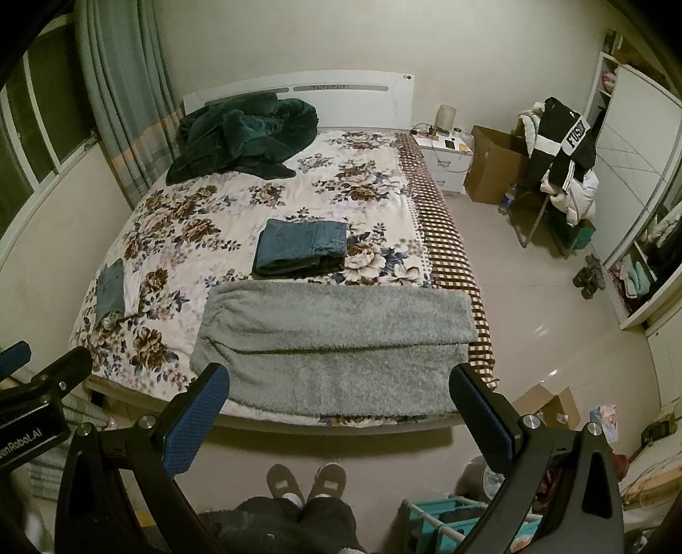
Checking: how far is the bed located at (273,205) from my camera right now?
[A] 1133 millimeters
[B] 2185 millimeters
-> [A] 1133 millimeters
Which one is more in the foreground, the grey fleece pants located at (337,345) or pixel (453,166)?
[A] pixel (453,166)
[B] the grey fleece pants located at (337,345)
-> [B] the grey fleece pants located at (337,345)
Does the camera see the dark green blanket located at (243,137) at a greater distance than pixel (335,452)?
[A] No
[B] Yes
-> [B] Yes
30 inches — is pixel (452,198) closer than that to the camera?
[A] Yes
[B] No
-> [B] No
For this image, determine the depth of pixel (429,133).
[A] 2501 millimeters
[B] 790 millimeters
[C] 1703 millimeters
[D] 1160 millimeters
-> [C] 1703 millimeters
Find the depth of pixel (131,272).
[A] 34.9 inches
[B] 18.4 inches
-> [A] 34.9 inches
